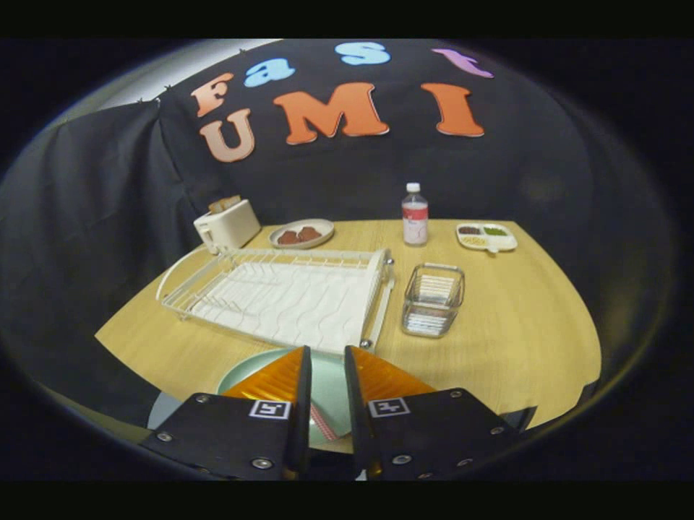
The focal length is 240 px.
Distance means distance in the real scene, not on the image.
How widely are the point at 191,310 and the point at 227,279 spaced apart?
0.13m

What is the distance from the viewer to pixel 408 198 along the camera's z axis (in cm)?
49.6

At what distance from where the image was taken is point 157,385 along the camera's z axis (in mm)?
254

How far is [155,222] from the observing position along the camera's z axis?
802 millimetres

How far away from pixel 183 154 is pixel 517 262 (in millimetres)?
1253

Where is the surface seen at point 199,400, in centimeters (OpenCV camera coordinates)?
(-5.5, 6.2, 6.2)

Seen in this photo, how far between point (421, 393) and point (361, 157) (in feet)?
2.27

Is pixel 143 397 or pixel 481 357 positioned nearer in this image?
pixel 481 357

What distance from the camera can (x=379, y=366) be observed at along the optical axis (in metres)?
0.11

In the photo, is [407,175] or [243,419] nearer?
[243,419]

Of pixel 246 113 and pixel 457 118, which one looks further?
pixel 246 113

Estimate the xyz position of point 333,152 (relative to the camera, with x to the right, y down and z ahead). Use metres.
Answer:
(-0.031, -0.375, 0.648)

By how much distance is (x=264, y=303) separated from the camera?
1.402 feet

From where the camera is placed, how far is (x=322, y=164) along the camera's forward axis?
0.68 meters

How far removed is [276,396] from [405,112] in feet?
2.37

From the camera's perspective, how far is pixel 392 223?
2.267 feet

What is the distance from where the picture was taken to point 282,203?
0.80 m
